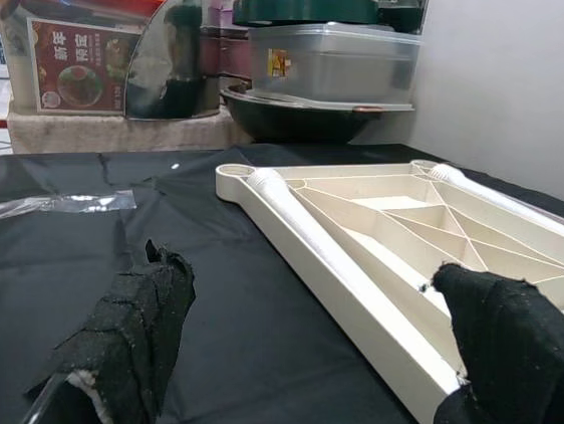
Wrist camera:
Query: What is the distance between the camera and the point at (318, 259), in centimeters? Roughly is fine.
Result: 34cm
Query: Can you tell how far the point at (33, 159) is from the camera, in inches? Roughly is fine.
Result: 24in
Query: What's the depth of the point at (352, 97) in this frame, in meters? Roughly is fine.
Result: 0.80m
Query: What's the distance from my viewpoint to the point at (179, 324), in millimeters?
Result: 96mm
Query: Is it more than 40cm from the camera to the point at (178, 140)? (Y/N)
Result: Y
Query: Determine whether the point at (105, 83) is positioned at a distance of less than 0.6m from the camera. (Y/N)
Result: N
